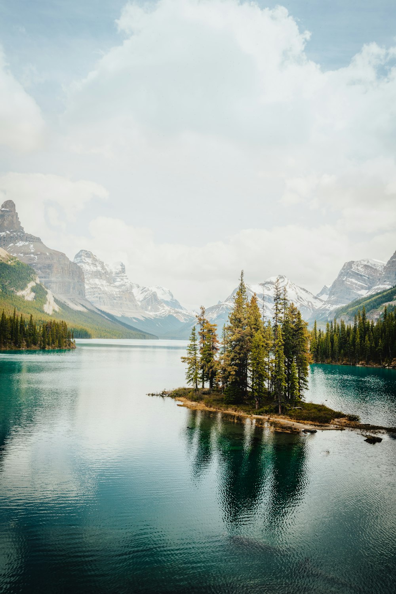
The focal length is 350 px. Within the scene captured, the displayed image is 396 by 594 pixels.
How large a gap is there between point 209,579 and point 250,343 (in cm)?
4908

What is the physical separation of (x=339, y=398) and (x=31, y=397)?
64.9 metres

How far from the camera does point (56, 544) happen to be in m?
21.5

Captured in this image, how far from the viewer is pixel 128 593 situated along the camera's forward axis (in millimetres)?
17719

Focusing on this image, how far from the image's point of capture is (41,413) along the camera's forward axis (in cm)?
5506

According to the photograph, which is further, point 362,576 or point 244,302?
point 244,302

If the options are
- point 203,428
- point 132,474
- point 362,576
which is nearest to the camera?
point 362,576

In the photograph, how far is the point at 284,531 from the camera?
80.5 ft

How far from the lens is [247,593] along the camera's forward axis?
59.7 ft

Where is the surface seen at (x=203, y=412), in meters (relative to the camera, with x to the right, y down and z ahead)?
(1.01, 21.80, 65.56)

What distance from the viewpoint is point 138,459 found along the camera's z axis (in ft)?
124

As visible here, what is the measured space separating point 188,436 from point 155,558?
27766 millimetres

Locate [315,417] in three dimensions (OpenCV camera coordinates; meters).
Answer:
(19.78, 20.45, 58.47)

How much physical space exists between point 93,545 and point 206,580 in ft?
24.4

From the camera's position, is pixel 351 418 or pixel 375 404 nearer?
pixel 351 418

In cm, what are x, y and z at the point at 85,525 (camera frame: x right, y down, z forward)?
(-775, 1571, 2380)

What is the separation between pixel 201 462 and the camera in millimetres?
37719

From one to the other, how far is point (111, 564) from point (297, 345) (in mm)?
50913

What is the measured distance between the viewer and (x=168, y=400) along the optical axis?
74938 mm

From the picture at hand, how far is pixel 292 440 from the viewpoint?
4725cm

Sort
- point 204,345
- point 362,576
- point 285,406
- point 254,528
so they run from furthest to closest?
point 204,345 > point 285,406 > point 254,528 > point 362,576

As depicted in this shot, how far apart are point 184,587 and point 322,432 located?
39.2 m
